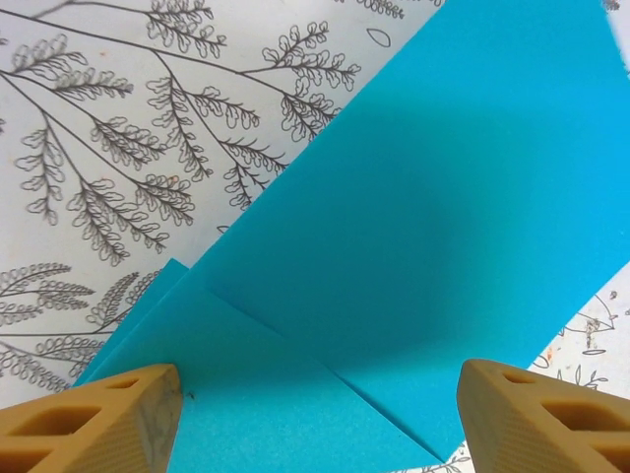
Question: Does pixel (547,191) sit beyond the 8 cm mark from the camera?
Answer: yep

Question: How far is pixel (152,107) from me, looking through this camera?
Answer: 9.5 cm

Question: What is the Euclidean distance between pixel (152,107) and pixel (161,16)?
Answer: 2.2 cm

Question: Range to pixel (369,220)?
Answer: 9.3 cm

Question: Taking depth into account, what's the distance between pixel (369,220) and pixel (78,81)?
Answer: 7.7 cm

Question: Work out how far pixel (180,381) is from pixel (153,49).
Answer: 8.1 cm

